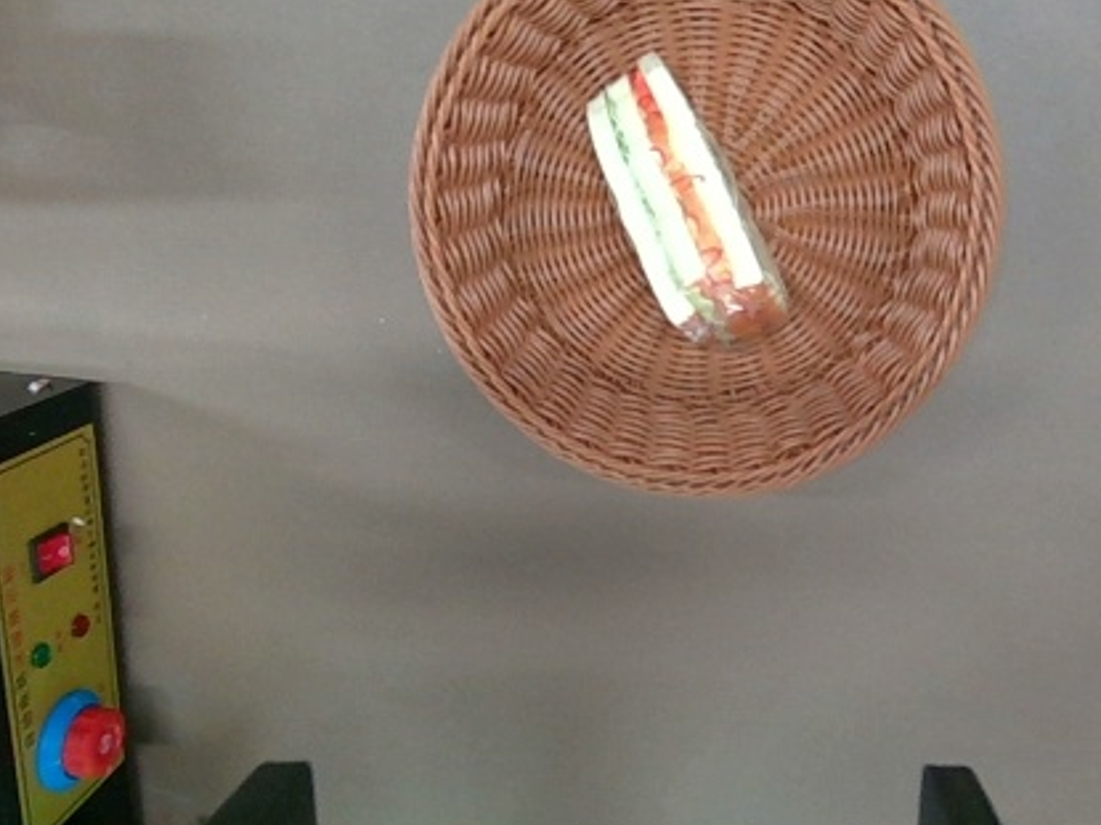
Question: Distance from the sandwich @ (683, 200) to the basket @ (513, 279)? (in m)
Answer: 0.139 m.

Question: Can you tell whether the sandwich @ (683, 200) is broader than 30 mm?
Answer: Yes.

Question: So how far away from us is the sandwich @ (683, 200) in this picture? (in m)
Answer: 0.465 m.

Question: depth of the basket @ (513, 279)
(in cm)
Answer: 56.4 cm.

